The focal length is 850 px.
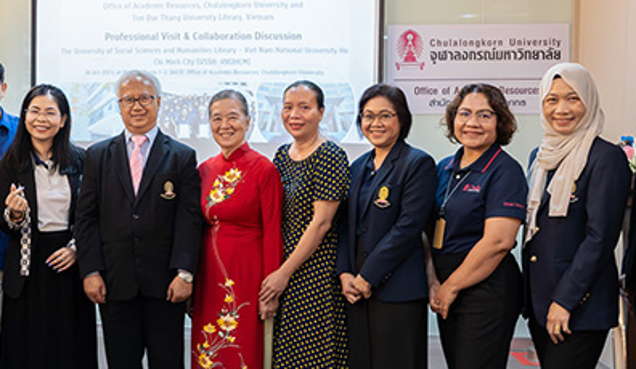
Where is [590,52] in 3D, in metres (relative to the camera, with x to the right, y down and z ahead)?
(1.79, -0.87, 5.89)

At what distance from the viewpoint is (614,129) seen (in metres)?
5.45

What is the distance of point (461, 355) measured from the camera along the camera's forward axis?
2.87 metres

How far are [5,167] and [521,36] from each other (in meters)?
3.95

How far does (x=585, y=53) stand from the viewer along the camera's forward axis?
5976 millimetres

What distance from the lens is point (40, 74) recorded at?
19.8 ft

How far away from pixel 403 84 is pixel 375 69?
23 cm

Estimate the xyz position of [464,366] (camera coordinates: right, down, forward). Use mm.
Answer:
(483, 605, 2857)

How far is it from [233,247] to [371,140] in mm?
647

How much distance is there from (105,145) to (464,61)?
337 cm

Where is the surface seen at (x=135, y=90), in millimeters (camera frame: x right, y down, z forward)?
(-705, -364, 3232)

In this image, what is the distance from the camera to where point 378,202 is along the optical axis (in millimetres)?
2977

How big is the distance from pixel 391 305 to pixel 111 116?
3.68m

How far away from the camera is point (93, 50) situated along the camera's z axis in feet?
19.8

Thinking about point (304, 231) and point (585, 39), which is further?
point (585, 39)

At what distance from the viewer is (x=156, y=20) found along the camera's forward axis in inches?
237

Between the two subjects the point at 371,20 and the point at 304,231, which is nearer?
the point at 304,231

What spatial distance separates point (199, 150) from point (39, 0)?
1593 millimetres

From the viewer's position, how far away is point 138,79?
10.7 feet

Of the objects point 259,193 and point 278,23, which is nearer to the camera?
point 259,193

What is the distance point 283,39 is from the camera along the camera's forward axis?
605 centimetres
